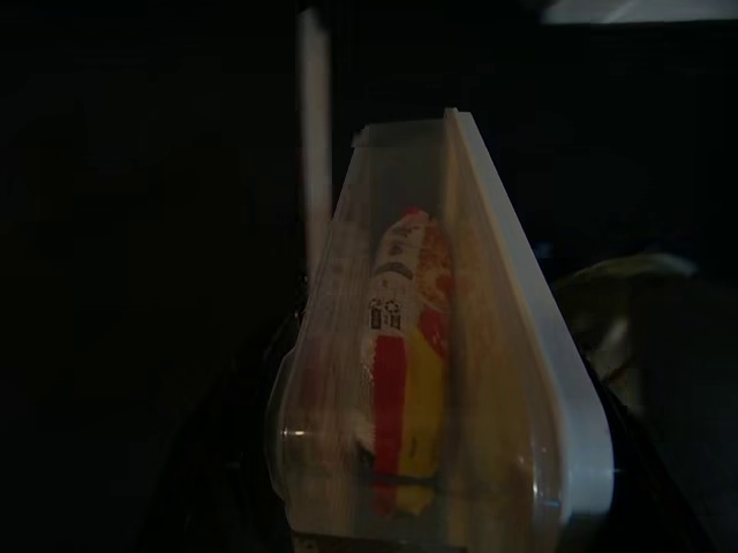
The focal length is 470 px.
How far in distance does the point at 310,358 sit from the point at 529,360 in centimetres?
4.0

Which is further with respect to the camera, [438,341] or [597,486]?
[438,341]

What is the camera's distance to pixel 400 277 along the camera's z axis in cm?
13.3

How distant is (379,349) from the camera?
0.103 meters

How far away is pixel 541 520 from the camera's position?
67 mm

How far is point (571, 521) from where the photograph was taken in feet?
0.214

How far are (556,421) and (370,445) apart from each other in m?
0.032

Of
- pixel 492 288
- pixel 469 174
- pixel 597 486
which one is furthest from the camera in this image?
pixel 469 174

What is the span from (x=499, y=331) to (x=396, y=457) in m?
0.033

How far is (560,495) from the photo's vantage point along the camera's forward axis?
0.214 feet

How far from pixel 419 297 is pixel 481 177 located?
0.052 m

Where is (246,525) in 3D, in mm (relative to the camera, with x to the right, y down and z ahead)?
(-19, 37, 69)

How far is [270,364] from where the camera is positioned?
0.083 m

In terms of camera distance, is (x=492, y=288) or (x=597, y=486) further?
(x=492, y=288)

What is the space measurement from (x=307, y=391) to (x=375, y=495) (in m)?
0.022

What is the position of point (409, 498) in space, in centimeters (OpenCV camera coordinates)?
(0.7, 4.0, 8.4)

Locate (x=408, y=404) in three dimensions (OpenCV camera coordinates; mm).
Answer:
(7, 25, 92)

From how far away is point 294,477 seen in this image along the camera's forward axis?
0.076m

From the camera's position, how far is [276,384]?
3.16 inches

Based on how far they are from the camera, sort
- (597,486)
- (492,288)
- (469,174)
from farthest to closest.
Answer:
(469,174)
(492,288)
(597,486)

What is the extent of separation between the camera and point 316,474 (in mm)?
77
